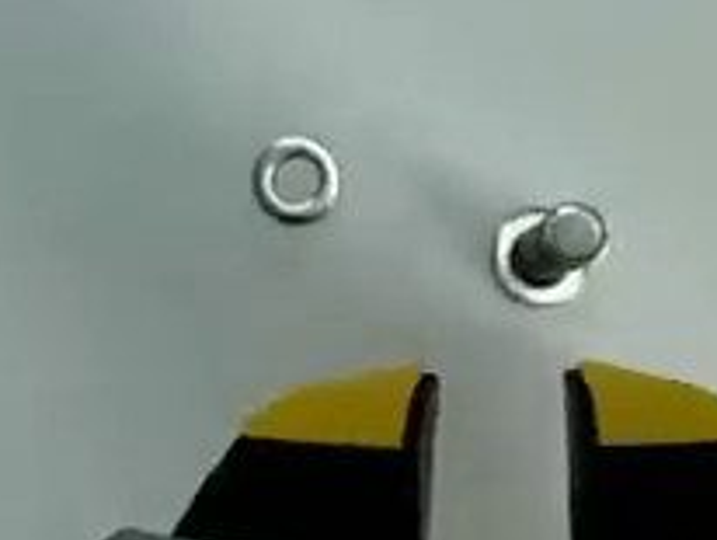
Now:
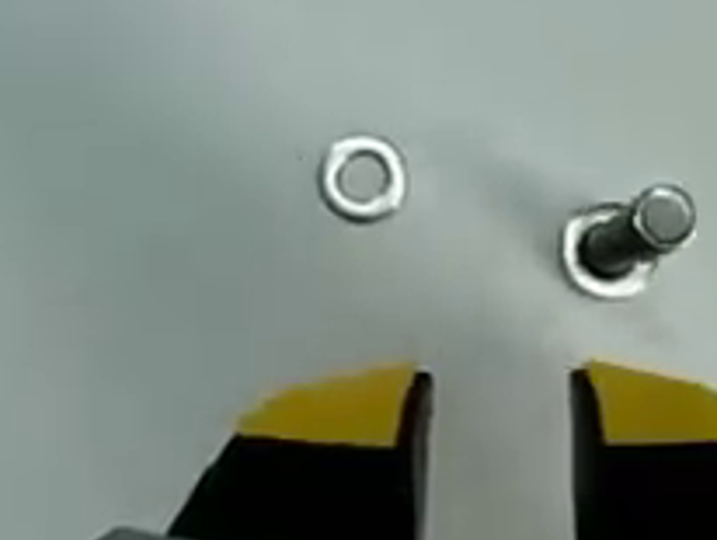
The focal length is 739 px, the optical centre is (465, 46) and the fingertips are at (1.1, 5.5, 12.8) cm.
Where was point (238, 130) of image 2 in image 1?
[189, 134]
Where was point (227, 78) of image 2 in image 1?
[172, 78]
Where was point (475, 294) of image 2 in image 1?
[410, 298]
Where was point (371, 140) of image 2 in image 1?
[305, 140]
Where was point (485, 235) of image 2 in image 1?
[420, 239]
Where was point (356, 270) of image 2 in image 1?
[293, 272]
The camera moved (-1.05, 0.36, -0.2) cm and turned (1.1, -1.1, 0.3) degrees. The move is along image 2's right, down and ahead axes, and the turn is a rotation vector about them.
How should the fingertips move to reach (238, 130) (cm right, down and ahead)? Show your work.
In image 1: (189, 134)
Lens distortion: too large to triangulate
Depth by eye ~ 16.4 cm
Right of the camera ~ -5.2 cm
Down from the camera ~ 1.9 cm
Offset = (right, down, depth) - fingertips = (-5.2, 1.9, 16.4) - (1.1, 5.5, 12.8) = (-6.3, -3.6, 3.6) cm
Is that point where the fingertips would close? no
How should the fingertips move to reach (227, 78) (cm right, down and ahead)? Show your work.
In image 1: (172, 78)
Lens distortion: too large to triangulate
Depth by eye ~ 16.8 cm
Right of the camera ~ -5.6 cm
Down from the camera ~ 0.8 cm
Offset = (right, down, depth) - fingertips = (-5.6, 0.8, 16.8) - (1.1, 5.5, 12.8) = (-6.7, -4.7, 4.0) cm
Is that point where the fingertips would close? no
